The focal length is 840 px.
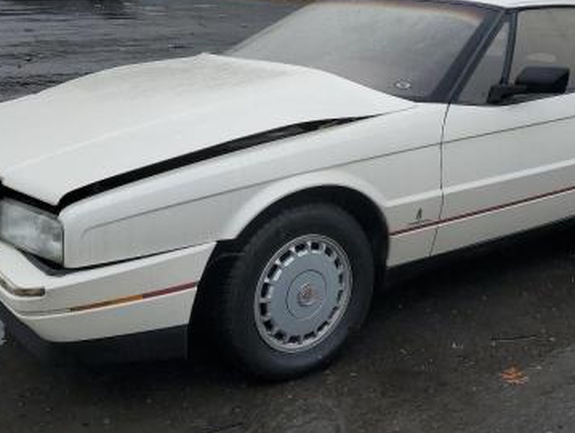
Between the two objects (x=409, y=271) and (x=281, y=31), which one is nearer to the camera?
(x=409, y=271)

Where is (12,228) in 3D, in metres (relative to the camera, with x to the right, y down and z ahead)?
(-1.00, 0.04, 3.09)

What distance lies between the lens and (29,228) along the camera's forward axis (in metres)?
3.00

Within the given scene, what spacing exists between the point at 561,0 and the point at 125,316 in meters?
2.91

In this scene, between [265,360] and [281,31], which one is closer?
[265,360]

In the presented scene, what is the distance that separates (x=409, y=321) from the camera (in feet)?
13.2

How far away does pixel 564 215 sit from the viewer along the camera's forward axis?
14.1ft

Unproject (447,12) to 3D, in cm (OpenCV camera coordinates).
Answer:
(79, -101, 409)

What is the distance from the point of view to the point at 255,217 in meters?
3.13

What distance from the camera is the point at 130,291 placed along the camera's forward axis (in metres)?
2.94

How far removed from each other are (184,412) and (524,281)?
2.11 m

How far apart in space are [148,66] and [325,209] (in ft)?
5.33

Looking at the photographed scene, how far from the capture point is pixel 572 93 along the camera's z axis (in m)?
4.18

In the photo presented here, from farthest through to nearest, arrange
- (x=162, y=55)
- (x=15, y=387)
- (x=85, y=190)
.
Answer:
1. (x=162, y=55)
2. (x=15, y=387)
3. (x=85, y=190)

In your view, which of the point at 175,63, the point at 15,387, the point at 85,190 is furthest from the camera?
the point at 175,63

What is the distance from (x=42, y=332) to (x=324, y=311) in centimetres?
112

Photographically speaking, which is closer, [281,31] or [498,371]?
[498,371]

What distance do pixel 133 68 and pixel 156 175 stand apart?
1673 millimetres

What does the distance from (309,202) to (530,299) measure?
156 centimetres

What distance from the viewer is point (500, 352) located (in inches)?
146

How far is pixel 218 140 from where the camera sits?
10.2 feet

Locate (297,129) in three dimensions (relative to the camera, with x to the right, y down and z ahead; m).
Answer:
(0.04, -0.34, 3.30)

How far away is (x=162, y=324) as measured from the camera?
3049 mm
